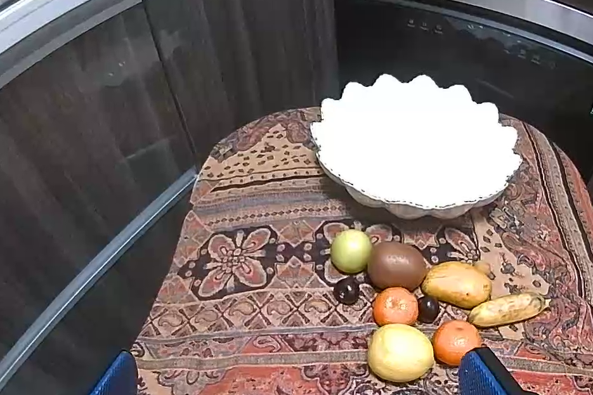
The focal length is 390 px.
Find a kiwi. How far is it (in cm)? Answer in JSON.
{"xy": [396, 265], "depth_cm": 38.7}
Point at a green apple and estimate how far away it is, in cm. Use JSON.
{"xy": [350, 251], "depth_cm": 41.7}
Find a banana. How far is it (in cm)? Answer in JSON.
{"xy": [507, 309], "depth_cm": 35.8}
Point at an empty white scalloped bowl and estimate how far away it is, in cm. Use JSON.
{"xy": [413, 149], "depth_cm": 54.9}
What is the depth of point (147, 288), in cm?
67.8
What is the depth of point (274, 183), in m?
0.541
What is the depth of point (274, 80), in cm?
73.4
